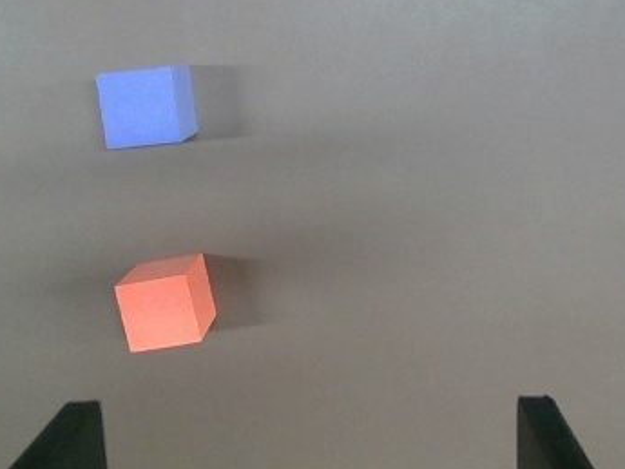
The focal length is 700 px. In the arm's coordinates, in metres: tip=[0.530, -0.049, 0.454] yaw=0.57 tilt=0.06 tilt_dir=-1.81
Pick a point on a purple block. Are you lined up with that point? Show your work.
Purple block: pixel (144, 105)
Going straight down, the gripper lands at: (363, 141)
Error right in the image ≈ -0.170 m
Error up in the image ≈ 0.037 m
Image right, in the arm's axes = (cos(yaw), sin(yaw)) = (cos(0.57), sin(0.57)) = (0.842, 0.540)
Image up, in the arm's axes = (-sin(yaw), cos(yaw)) = (-0.540, 0.842)
Move = error right * image right + error up * image up = -0.170 * (0.842, 0.540) + 0.037 * (-0.540, 0.842) = (-0.163, -0.061) m
Target = tip + move = (0.530, -0.049) + (-0.163, -0.061) = (0.367, -0.110) m
Length of the move = sqrt((-0.163)^2 + (-0.061)^2) = 0.174 m
Lined up (within 0.02 m)? 0.174 >= 0.02, so no
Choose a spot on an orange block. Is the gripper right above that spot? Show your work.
Orange block: pixel (165, 301)
Going straight down, the gripper lands at: (363, 141)
Error right in the image ≈ -0.163 m
Error up in the image ≈ -0.125 m
Image right, in the arm's axes = (cos(yaw), sin(yaw)) = (cos(0.57), sin(0.57)) = (0.842, 0.540)
Image up, in the arm's axes = (-sin(yaw), cos(yaw)) = (-0.540, 0.842)
Move = error right * image right + error up * image up = -0.163 * (0.842, 0.540) + (-0.125) * (-0.540, 0.842) = (-0.070, -0.193) m
Target = tip + move = (0.530, -0.049) + (-0.070, -0.193) = (0.460, -0.242) m
Length of the move = sqrt((-0.070)^2 + (-0.193)^2) = 0.205 m
Lined up (within 0.02 m)? 0.205 >= 0.02, so no
